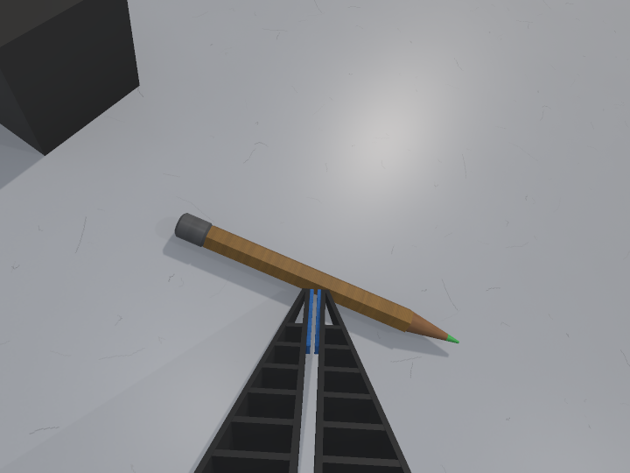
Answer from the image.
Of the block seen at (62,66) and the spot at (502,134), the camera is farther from the spot at (502,134).
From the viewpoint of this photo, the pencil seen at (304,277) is 16.4 centimetres away.
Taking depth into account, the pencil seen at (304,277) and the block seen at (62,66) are 11.2 centimetres apart.
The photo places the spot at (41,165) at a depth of 16.7 centimetres.
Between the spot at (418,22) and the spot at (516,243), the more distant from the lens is the spot at (418,22).
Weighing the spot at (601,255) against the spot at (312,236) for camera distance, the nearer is the spot at (312,236).
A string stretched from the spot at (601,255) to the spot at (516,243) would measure 4.9 centimetres.
